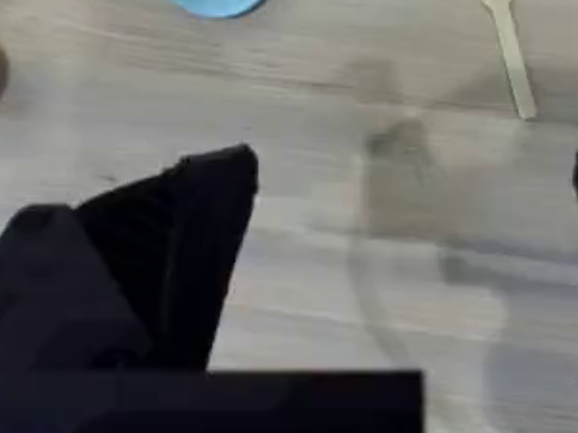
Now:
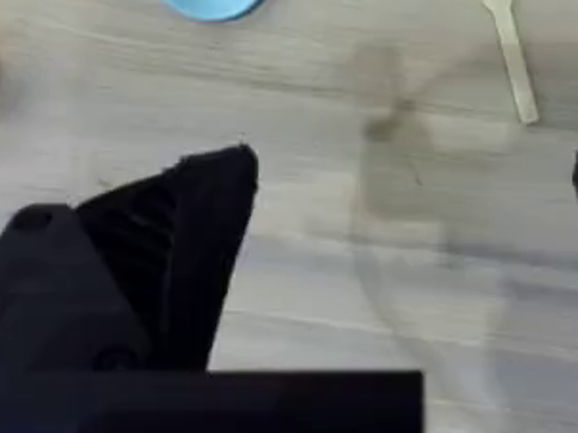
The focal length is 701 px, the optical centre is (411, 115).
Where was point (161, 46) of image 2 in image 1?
[167, 43]
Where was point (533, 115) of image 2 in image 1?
[531, 111]
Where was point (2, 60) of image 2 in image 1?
[12, 56]
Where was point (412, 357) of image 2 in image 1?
[411, 352]
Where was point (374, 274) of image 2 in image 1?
[374, 268]
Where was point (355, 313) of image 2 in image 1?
[355, 307]
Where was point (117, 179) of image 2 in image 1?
[119, 176]
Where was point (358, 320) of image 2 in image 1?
[359, 314]
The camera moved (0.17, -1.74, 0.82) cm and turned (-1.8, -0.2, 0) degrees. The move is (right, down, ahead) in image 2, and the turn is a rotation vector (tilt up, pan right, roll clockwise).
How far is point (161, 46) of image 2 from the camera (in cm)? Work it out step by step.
Same point in image 1: (167, 43)
Lens distortion: small
Corrected for the turn = (167, 43) rotated by (1.8, 0.2, 0) degrees = (169, 21)
Parallax in y = 21 - 46 = -25 px
Pixels from centre = 21 - 115 = -94 px
Depth = (focal length * move down - pixels from centre * move ahead) / parallax = (701 * (-1.74) - (-94) * 0.82) / (-25) = (-1219.74 - (-77.08)) / (-25) = -1142.66 / (-25) = 45.7 cm
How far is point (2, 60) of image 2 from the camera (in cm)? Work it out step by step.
Same point in image 1: (12, 56)
Lens distortion: small
Corrected for the turn = (12, 56) rotated by (1.8, 0.2, 0) degrees = (14, 34)
Parallax in y = 34 - 60 = -26 px
Pixels from centre = 34 - 115 = -81 px
Depth = (focal length * move down - pixels from centre * move ahead) / parallax = (701 * (-1.74) - (-81) * 0.82) / (-26) = (-1219.74 - (-66.42)) / (-26) = -1153.32 / (-26) = 44.4 cm
